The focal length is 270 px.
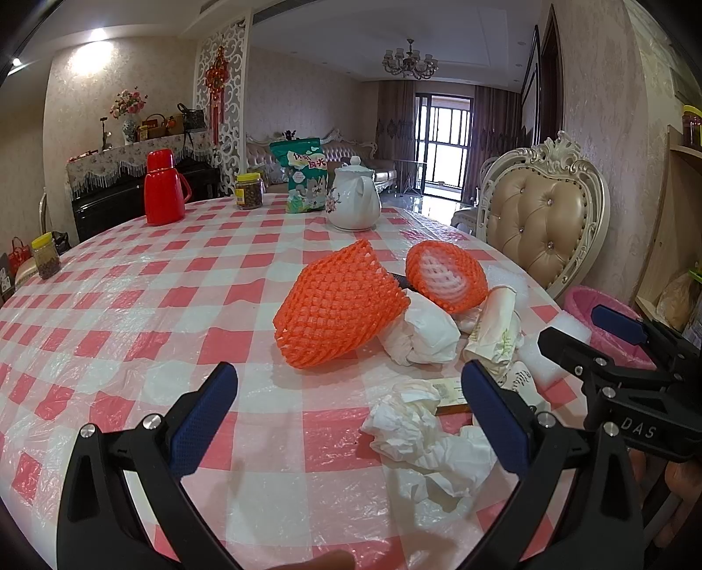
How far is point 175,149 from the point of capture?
197.0 centimetres

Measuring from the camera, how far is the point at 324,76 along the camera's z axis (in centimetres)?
374.4

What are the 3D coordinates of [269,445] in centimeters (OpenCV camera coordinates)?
(-6.2, 12.0, 17.3)

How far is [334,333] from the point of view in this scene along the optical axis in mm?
205

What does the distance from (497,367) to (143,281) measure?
545 millimetres

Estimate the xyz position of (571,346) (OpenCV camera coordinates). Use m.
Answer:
(0.122, 0.032, 0.109)

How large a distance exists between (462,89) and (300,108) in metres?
3.164

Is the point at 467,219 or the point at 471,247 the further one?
the point at 467,219

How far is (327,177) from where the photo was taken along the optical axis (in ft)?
2.453

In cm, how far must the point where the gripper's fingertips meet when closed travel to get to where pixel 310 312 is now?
8.3

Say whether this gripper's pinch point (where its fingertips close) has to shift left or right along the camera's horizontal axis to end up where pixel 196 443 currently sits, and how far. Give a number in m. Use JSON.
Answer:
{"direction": "left", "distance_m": 0.051}

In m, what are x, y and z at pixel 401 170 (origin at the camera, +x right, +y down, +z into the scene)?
(1.093, -2.522, 5.342)

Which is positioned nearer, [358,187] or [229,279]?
[229,279]

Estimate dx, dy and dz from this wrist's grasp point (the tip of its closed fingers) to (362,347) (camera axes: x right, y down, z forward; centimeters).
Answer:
(1.3, 2.8, 14.8)

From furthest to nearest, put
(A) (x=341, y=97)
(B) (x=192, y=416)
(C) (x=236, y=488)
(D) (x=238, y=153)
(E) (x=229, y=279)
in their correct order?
(A) (x=341, y=97) > (D) (x=238, y=153) > (E) (x=229, y=279) > (C) (x=236, y=488) > (B) (x=192, y=416)

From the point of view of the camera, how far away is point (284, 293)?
0.365 metres

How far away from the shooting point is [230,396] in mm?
100

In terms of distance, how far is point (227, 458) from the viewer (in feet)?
0.517

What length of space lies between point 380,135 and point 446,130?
1.474 m

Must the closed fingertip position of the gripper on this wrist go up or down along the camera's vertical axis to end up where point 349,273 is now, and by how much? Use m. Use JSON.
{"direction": "up", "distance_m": 0.046}

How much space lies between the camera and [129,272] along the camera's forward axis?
0.411 m

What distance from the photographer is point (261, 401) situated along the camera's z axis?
0.690 ft

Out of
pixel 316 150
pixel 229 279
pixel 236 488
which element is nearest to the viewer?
pixel 236 488

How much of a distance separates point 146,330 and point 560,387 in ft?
1.631

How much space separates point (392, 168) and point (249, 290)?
5453 millimetres

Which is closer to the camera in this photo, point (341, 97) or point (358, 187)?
point (358, 187)

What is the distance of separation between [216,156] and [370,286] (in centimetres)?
290.7
